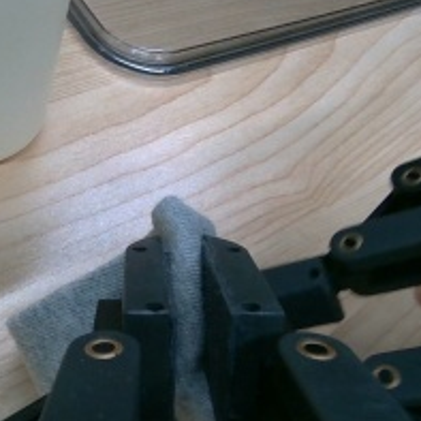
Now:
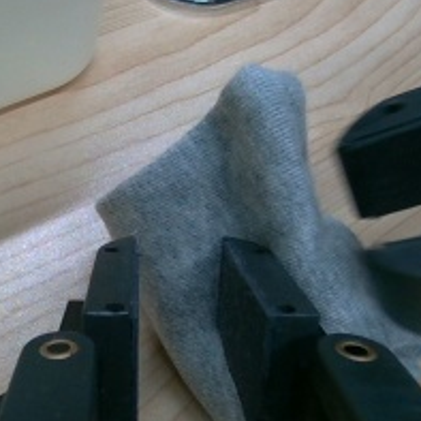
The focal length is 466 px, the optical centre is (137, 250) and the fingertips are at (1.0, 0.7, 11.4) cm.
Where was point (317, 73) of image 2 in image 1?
[263, 148]
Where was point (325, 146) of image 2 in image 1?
[268, 225]
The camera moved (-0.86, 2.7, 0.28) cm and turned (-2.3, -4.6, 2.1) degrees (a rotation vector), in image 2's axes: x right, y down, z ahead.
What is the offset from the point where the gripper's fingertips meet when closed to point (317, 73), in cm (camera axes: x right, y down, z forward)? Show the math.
Same point in image 1: (263, 148)
Lens distortion: small
With the camera's turn undone = (263, 148) rotated by (2.3, 4.6, -2.1) degrees = (301, 120)
Shift in y = 120 - 73 = 47 px
Pixels from centre = 120 - 250 = -130 px
Depth = (focal length * move down - pixels from centre * move ahead) / shift = (466 * 2.7 - (-130) * 0.28) / 47 = (1258.2 - (-36.4)) / 47 = 1294.6 / 47 = 27.5 cm
Right of the camera = (x - centre x) * depth / focal length = (317 - 137) * 27.5 / 466 = 10.6 cm
Down from the camera = (y - centre y) * depth / focal length = (73 - 250) * 27.5 / 466 = -10.4 cm
From the fingertips = (right, down, depth) - fingertips = (10.6, -10.4, 27.5) - (1.0, 0.7, 11.4) = (9.6, -11.1, 16.1) cm
Between the fingers? no
